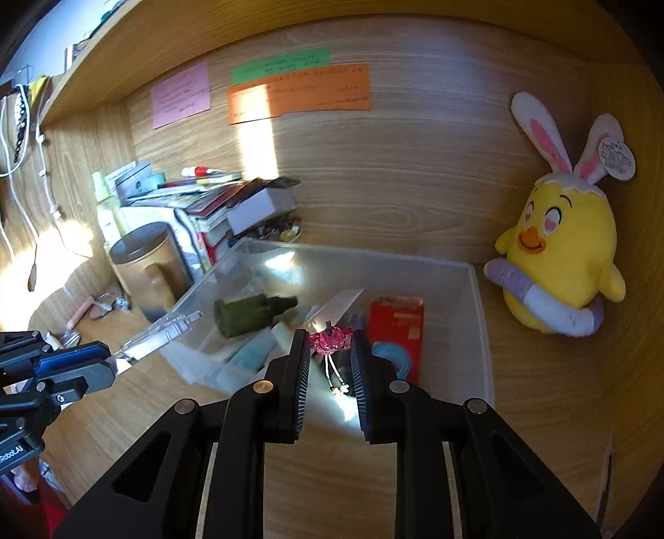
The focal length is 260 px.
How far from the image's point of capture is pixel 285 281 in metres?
0.31

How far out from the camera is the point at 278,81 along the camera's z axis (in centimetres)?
26.5

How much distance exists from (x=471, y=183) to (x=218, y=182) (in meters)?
0.34

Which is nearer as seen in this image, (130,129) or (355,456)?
(355,456)

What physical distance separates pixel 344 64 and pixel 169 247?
311 millimetres

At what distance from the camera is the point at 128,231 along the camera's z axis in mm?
285

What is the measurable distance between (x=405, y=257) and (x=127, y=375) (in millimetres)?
347

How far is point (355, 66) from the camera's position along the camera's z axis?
0.766 ft

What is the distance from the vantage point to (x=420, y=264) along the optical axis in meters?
0.24

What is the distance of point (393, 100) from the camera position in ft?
0.82

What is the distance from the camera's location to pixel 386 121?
27.0cm

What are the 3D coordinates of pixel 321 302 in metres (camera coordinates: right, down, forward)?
(-0.007, 0.033, 0.300)

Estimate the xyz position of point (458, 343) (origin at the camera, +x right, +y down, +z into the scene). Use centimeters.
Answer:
(13.0, 6.8, 22.3)

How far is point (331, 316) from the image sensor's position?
24.7 centimetres

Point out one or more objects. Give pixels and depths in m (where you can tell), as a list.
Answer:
- small pink charm (330, 341): 0.131 m
- red box (396, 328): 0.232 m
- yellow plush chick (560, 257)
- bin (477, 332): 0.166 m
- dark green bottle (249, 313): 0.241 m

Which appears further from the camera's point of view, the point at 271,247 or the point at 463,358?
the point at 271,247

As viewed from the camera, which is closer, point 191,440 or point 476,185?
point 191,440

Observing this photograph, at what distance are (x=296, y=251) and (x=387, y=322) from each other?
0.12m
